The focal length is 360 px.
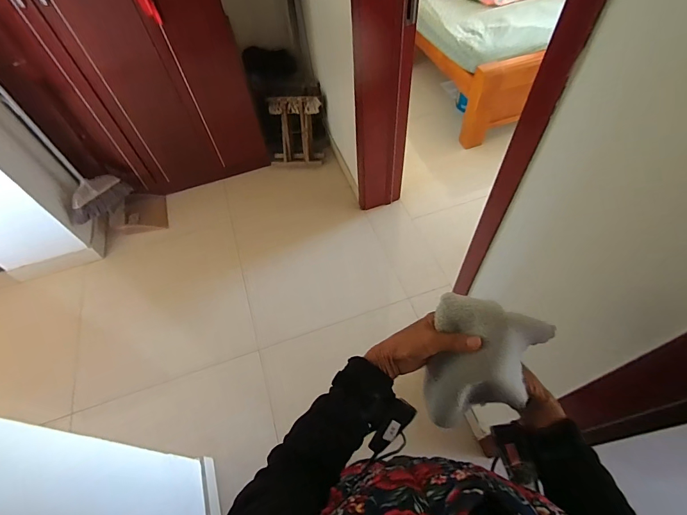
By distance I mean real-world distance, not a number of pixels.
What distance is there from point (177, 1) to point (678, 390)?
6.446 feet

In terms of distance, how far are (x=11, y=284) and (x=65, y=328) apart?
1.319 feet

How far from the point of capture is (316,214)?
2015 mm

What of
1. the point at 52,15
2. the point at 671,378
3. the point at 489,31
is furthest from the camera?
the point at 489,31

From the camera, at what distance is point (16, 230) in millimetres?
1666

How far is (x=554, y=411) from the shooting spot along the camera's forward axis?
17.78 inches

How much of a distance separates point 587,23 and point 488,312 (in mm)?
396

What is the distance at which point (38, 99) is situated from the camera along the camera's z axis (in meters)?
1.62

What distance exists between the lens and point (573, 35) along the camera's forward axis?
0.48 meters

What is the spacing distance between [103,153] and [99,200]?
23.9 cm

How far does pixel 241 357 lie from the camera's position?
1556 mm

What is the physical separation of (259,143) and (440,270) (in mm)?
1231

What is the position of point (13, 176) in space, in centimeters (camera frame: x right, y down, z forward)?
(-129.1, -31.7, 139.9)

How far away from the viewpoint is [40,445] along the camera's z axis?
66.3cm

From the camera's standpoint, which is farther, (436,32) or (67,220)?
(436,32)

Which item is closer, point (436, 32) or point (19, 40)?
point (19, 40)

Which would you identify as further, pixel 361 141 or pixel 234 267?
pixel 234 267

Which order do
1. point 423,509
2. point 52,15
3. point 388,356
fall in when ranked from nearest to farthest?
point 423,509
point 388,356
point 52,15

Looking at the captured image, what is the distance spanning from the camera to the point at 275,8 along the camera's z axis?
197.5 cm

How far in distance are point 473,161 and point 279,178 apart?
3.818 ft

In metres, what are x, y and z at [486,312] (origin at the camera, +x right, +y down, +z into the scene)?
(0.169, 0.066, 0.424)

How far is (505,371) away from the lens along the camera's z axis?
0.44 metres

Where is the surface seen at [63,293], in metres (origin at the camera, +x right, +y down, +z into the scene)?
(-1.395, 0.177, 1.776)
